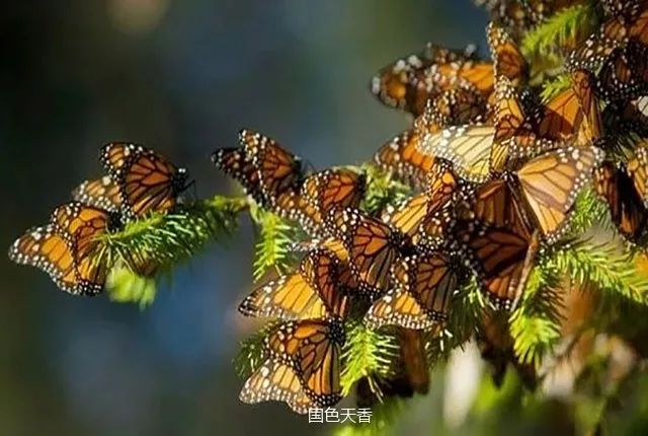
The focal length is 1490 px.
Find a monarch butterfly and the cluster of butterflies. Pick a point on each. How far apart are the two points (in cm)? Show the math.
Monarch butterfly: pixel (540, 190), depth ≈ 80.4 cm
Cluster of butterflies: pixel (102, 216), depth ≈ 92.3 cm
Offset in the image plane ≈ 25.4 cm
Depth offset = 92.3 - 80.4 = 11.9 cm
Straight-line distance = sqrt(offset in the image plane^2 + depth offset^2) = sqrt(25.4^2 + 11.9^2) = 28.0 cm
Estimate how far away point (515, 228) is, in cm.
79.8
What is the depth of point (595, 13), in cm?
96.1
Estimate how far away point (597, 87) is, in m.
0.840
